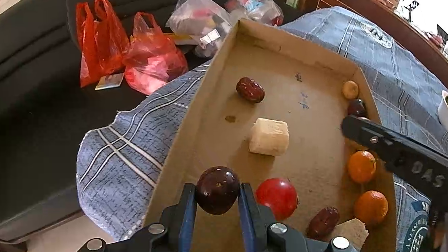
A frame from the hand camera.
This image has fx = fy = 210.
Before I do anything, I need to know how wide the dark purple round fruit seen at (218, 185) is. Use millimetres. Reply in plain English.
The estimated width of the dark purple round fruit seen at (218, 185) is 24 millimetres.
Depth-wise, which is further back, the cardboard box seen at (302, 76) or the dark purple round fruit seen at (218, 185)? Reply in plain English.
For the cardboard box seen at (302, 76) versus the dark purple round fruit seen at (218, 185), the deeper object is the cardboard box.
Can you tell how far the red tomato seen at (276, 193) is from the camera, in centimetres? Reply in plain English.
Relative to the camera, the red tomato seen at (276, 193) sits at a depth of 13.5 centimetres.
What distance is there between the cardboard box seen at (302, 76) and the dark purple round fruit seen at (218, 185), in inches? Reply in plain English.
The actual distance between the cardboard box seen at (302, 76) and the dark purple round fruit seen at (218, 185) is close to 8.7 inches.
